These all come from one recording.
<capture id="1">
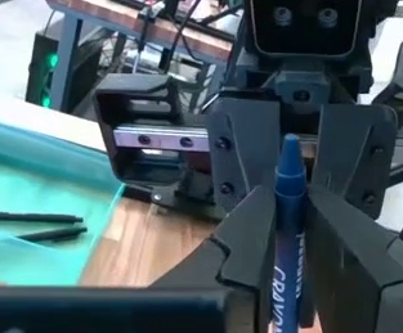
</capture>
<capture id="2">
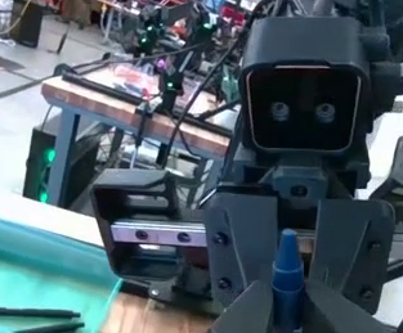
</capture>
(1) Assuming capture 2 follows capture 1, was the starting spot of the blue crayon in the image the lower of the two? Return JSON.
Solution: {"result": "no"}
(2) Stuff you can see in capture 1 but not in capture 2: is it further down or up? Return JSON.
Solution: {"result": "down"}
